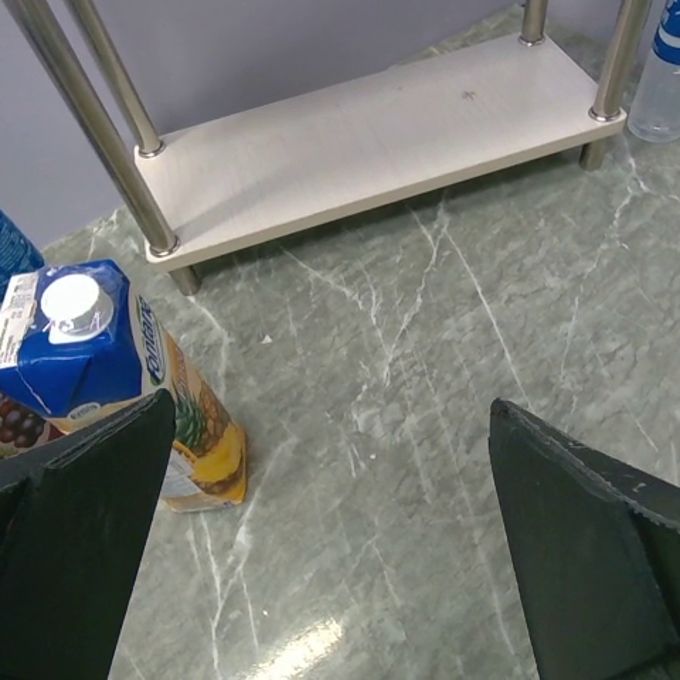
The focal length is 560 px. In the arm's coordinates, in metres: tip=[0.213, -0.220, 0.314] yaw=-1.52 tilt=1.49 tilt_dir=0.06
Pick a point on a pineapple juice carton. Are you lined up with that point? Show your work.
Pineapple juice carton: pixel (78, 347)
Spot straight below the gripper: (385, 610)
Error right in the image ≈ -0.139 m
Error up in the image ≈ 0.081 m
Image right, in the arm's axes = (cos(yaw), sin(yaw)) = (cos(-1.52), sin(-1.52)) = (0.051, -0.999)
Image up, in the arm's axes = (-sin(yaw), cos(yaw)) = (0.999, 0.051)
Move = error right * image right + error up * image up = -0.139 * (0.051, -0.999) + 0.081 * (0.999, 0.051) = (0.074, 0.143) m
Goal = tip + move = (0.213, -0.220) + (0.074, 0.143) = (0.287, -0.077) m
Distance to move = sqrt(0.074^2 + 0.143^2) = 0.161 m
Lined up (within 0.02 m)? 0.161 >= 0.02, so no
